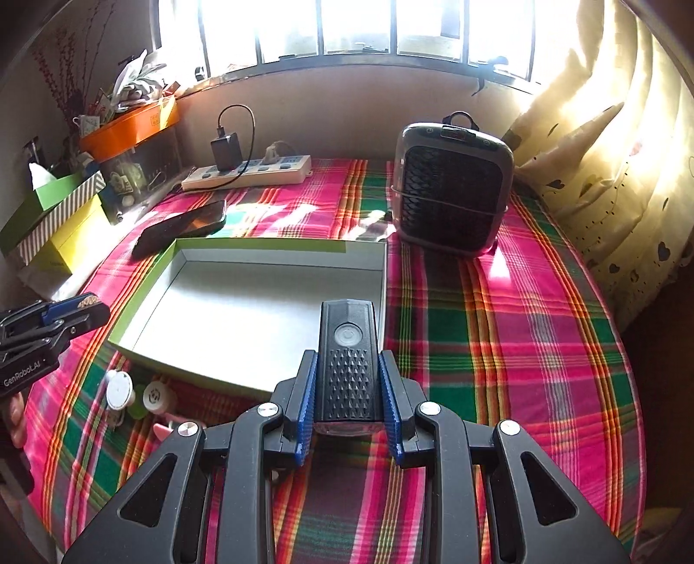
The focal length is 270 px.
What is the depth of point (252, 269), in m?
0.271
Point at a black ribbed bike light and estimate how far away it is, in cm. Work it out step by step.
Position in the image: (348, 362)
Edge pixels: (317, 361), (378, 361)
Apparent span = 378 - 317 = 61 px
True span ≈ 2.6 cm
Depth = focal length × true span / apparent span = 270 × 2.6 / 61 = 11.5 cm
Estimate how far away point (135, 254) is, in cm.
30.4
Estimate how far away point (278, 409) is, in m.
0.076
